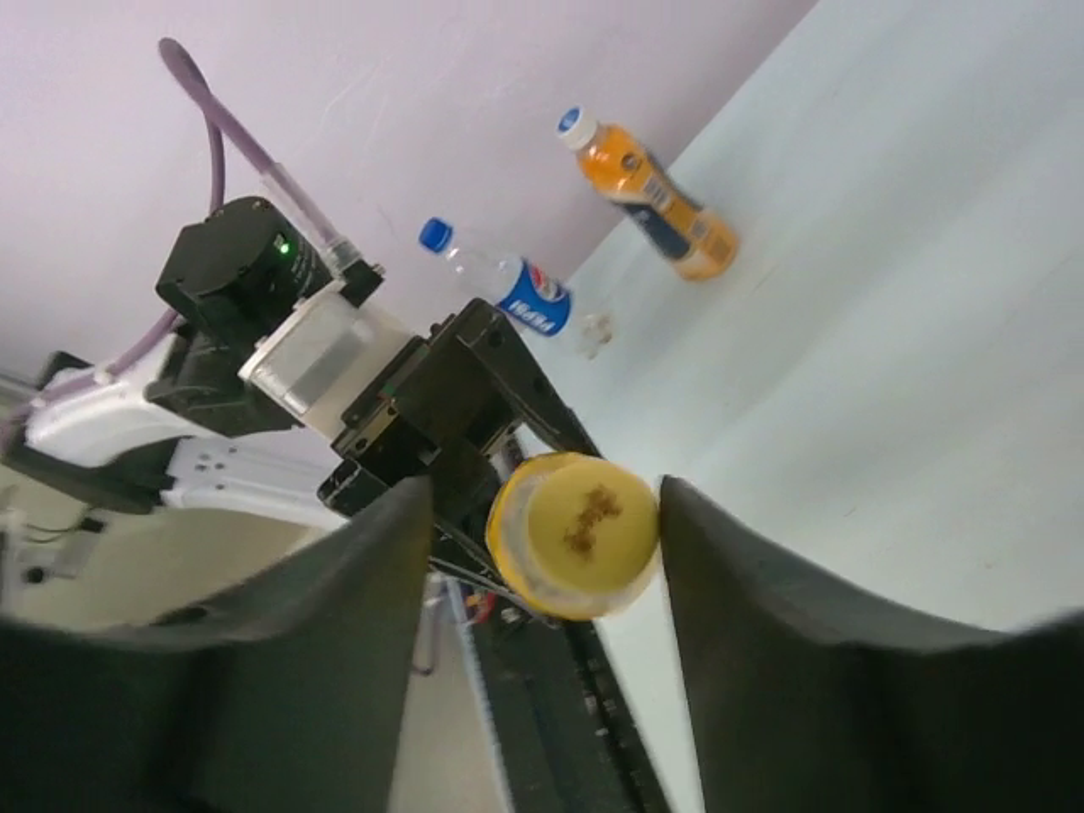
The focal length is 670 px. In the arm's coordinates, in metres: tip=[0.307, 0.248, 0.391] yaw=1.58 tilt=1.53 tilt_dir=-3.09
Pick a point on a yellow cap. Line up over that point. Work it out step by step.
Yellow cap: at (593, 512)
Going straight down, the gripper lands at: (544, 485)
Gap right in the image ≈ 0.008 m
Gap up in the image ≈ -0.007 m
Image right, in the arm's axes = (cos(yaw), sin(yaw)) = (cos(1.58), sin(1.58)) = (-0.009, 1.000)
Image up, in the arm's axes = (-sin(yaw), cos(yaw)) = (-1.000, -0.009)
Move = gap right × image right + gap up × image up = 0.008 × (-0.009, 1.000) + (-0.007) × (-1.000, -0.009) = (0.007, 0.008) m
New position = tip + move = (0.307, 0.248) + (0.007, 0.008) = (0.314, 0.256) m
Length of the move = √(0.007² + 0.008²) = 0.011 m
Already lined up (within 0.02 m)? 0.011 < 0.02, so yes
